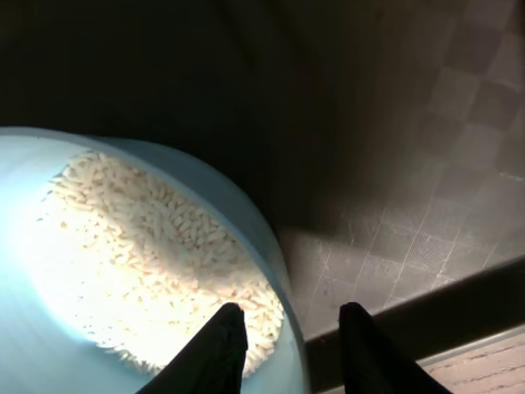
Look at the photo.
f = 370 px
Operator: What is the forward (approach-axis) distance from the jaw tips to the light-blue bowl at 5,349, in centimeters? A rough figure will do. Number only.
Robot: 1
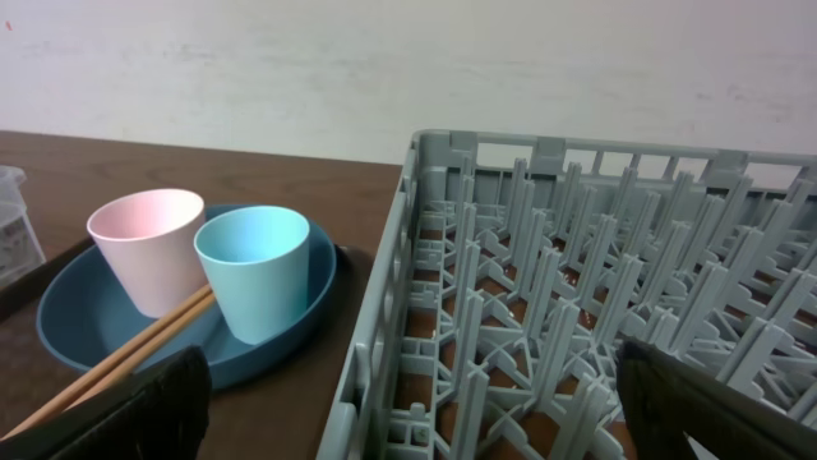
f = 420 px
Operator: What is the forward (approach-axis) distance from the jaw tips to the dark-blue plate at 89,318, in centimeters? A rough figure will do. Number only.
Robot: 17
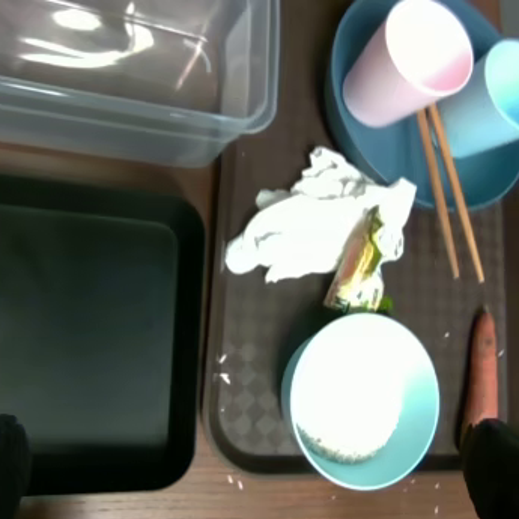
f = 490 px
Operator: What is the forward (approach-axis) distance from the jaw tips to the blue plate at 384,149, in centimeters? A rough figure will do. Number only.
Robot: 36
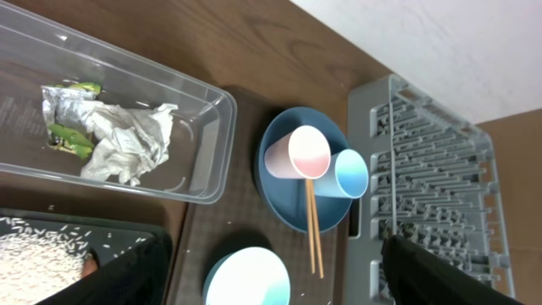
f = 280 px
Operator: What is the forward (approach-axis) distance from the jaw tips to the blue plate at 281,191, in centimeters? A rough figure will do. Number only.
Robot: 31
